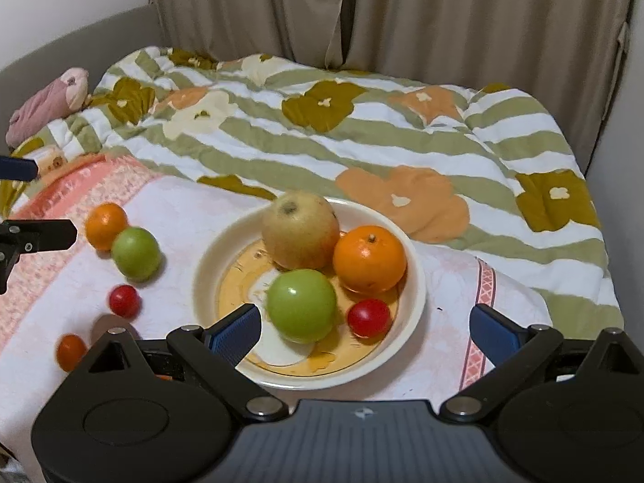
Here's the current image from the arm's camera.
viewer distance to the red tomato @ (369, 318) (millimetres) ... 253
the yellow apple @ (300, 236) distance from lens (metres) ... 0.280
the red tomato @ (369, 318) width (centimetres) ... 3.4
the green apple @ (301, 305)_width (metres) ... 0.054
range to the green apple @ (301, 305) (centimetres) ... 23.5
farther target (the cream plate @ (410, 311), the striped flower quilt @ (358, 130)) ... striped flower quilt
